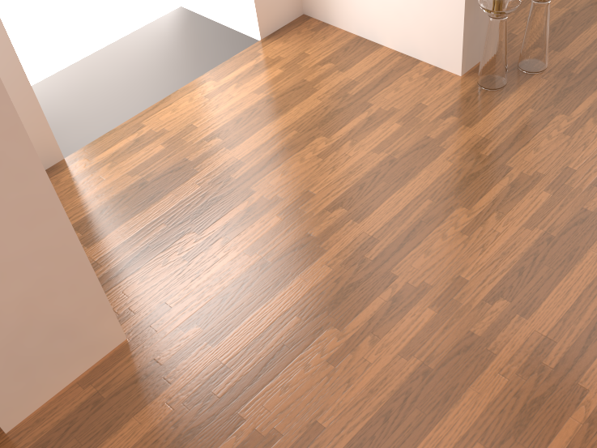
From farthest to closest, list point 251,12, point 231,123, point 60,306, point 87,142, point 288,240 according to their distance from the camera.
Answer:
point 87,142 → point 251,12 → point 231,123 → point 288,240 → point 60,306

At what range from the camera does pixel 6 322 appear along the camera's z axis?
2255 mm

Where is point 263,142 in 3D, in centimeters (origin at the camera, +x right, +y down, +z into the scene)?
(-16, -38, 342)

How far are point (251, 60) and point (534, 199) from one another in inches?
70.1

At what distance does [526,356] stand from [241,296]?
107cm

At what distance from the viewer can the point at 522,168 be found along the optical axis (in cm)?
309

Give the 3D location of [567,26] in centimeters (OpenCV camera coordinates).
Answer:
(147, -108, 386)

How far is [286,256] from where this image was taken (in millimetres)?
2882

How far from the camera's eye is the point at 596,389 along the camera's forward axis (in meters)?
2.29

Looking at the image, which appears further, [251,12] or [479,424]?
[251,12]

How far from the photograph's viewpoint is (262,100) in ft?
12.1

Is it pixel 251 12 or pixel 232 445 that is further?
pixel 251 12

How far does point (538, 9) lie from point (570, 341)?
5.63 ft

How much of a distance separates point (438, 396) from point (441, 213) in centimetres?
87

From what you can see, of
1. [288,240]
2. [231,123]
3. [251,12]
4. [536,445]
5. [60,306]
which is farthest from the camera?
[251,12]

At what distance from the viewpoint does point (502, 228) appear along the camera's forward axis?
285 centimetres

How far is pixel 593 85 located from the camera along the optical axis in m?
3.46

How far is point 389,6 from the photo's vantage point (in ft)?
12.2

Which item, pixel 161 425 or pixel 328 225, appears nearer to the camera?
pixel 161 425

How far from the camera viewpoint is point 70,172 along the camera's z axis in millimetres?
3429

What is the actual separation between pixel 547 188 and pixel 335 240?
3.05 ft

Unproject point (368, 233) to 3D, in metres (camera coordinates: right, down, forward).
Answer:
(0.29, 0.04, 2.92)

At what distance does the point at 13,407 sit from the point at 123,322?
1.58 ft
